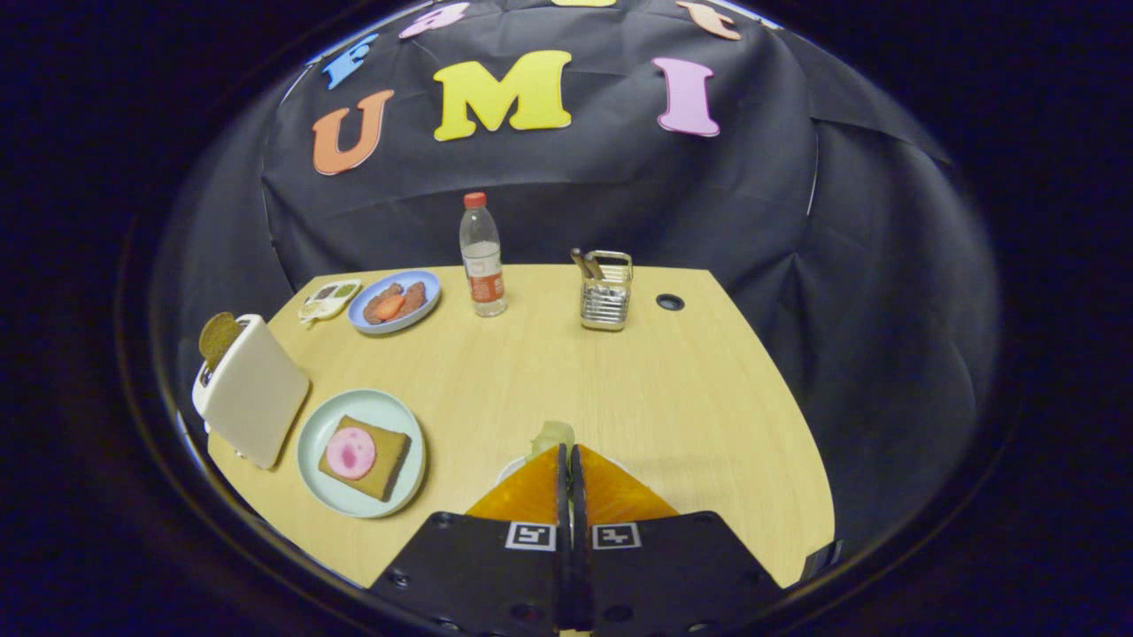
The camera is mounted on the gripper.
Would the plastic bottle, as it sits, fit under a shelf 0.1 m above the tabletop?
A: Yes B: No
B
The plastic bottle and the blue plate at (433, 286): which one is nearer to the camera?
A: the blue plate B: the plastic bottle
B
